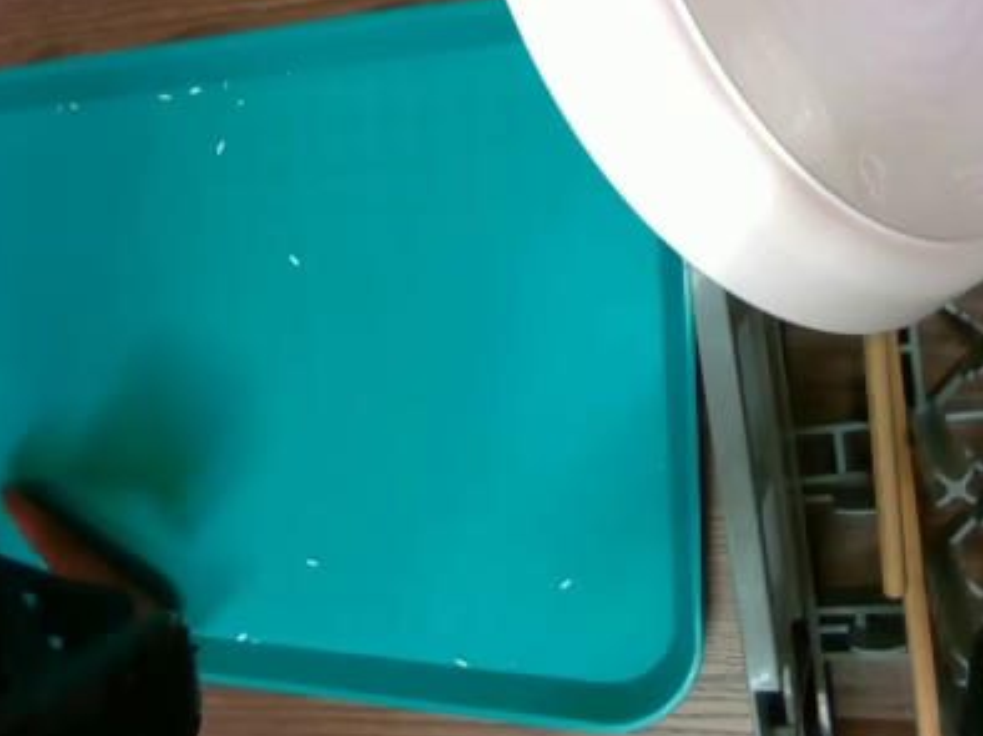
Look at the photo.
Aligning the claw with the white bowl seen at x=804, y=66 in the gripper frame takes 4.1 centimetres right and 5.9 centimetres up.
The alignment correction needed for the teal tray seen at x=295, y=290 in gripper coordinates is 13.0 centimetres left and 5.2 centimetres down.
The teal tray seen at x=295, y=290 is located 30.8 centimetres from the end effector's fingertips.
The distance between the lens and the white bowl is 14.9 centimetres.
